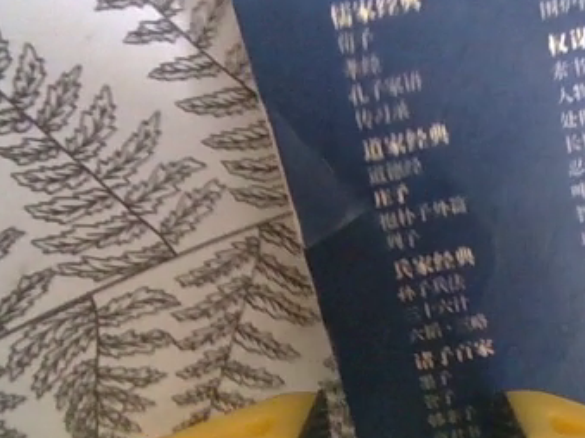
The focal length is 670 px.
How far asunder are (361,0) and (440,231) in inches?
1.26

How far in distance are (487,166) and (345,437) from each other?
0.049m

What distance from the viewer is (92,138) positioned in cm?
8.7

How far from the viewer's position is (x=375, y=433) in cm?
10.0

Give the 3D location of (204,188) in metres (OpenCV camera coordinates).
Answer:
(-0.011, -0.004, 0.092)

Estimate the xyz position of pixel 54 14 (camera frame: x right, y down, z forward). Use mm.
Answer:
(-27, -24, 82)

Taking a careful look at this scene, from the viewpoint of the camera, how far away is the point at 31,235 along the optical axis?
0.087 metres

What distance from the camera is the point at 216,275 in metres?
0.096

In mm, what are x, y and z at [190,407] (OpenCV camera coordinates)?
(-14, 26, 99)

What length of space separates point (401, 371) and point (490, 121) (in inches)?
1.48

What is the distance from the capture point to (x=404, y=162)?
86 millimetres

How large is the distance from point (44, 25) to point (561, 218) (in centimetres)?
7.0

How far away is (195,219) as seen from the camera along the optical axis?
9.3 centimetres

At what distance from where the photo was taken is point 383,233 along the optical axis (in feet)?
0.293

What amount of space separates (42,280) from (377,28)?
51 mm

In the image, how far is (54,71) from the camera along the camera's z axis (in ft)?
0.275

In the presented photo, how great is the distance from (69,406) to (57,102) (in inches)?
1.53

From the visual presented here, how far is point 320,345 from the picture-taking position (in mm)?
103
